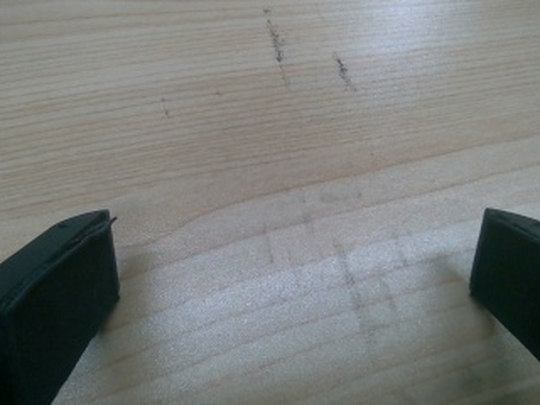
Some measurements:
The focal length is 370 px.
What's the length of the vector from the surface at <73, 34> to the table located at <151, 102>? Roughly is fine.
2 inches

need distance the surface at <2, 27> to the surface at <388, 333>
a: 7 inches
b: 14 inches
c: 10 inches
a

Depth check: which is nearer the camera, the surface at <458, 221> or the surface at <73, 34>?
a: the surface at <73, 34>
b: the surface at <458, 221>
b

